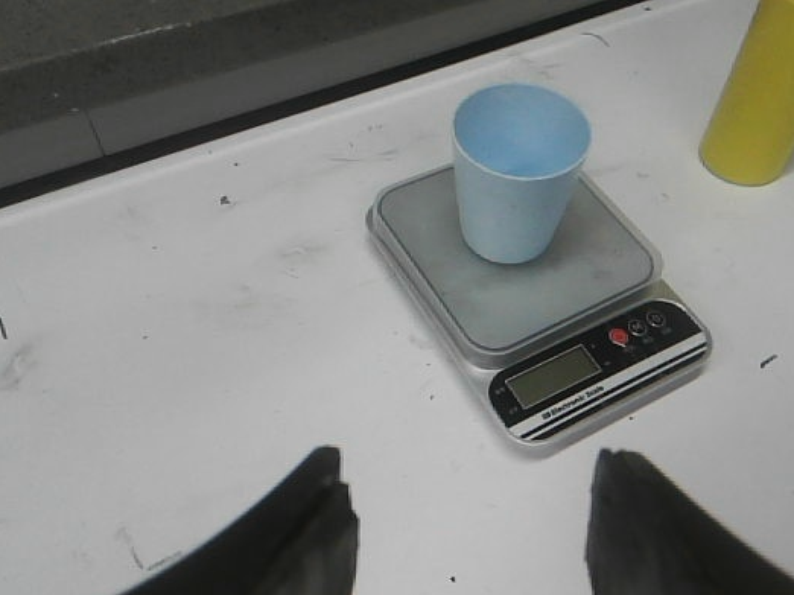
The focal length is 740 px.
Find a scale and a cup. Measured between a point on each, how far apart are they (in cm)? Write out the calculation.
Scale: at (566, 340), depth ≈ 43.7 cm
Cup: at (522, 136), depth ≈ 43.5 cm
Difference across the image ≈ 12.2 cm
Depth difference = 43.7 − 43.5 = 0.2 cm
Straight-line distance = √(difference across the image² + depth difference²) = √(12.2² + 0.2²) = 12.2 cm
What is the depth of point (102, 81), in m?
0.464
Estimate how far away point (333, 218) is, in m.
0.509
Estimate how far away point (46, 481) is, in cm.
38.9
